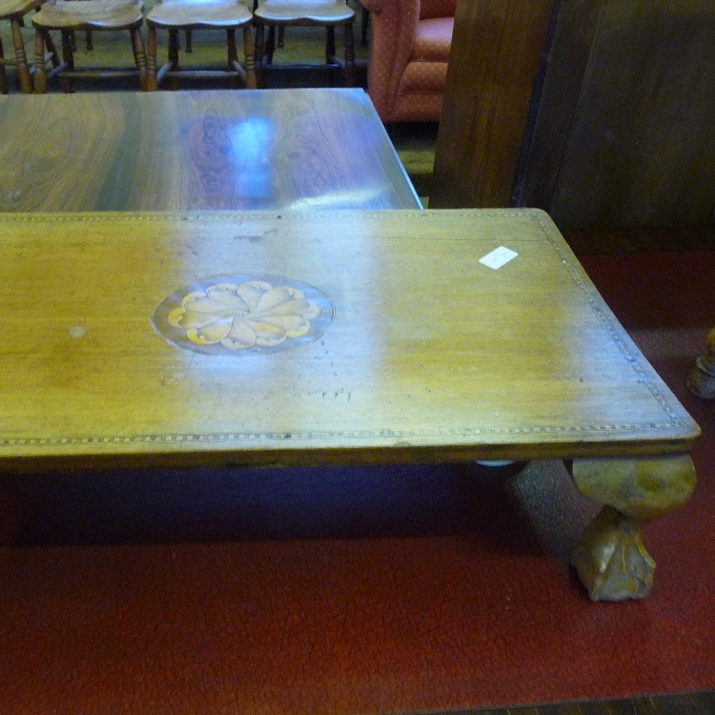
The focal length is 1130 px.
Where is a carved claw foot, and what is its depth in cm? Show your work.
Location: (624, 520)
Edges: (596, 600), (647, 460)
Size in the image = sqrt((647 - 596)^2 + (600 - 460)^2) = 149 px
Actual size: about 10.8 cm
Distance from the camera = focal length * actual size / size in the image = 1130 * 10.8 / 149 = 81.9 cm
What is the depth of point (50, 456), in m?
0.759
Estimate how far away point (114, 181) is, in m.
1.196
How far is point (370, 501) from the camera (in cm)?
98.7
